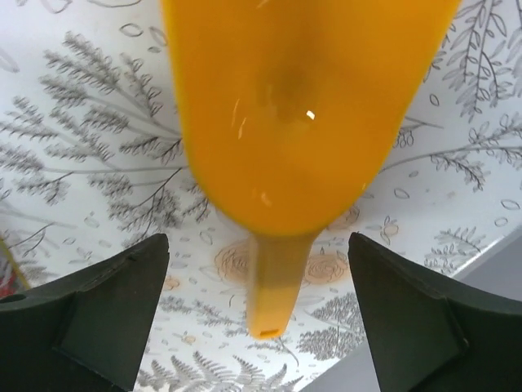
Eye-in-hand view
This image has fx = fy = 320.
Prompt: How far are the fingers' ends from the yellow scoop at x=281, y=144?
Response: Looks like 71 mm.

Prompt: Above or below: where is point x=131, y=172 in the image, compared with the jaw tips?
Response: In the image, point x=131, y=172 is above the jaw tips.

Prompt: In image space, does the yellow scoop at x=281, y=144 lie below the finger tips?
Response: No.

